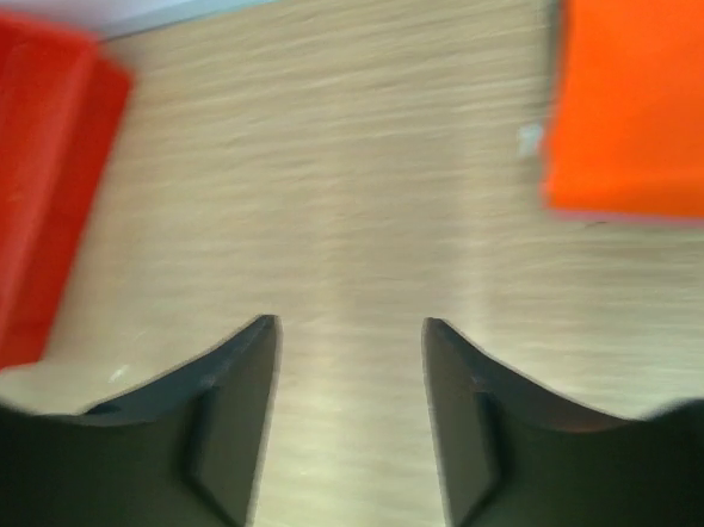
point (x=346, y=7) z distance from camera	49.4 cm
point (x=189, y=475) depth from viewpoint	7.5 cm
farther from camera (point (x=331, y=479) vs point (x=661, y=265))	point (x=331, y=479)
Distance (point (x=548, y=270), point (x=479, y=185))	9.6 cm
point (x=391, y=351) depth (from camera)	43.9 cm
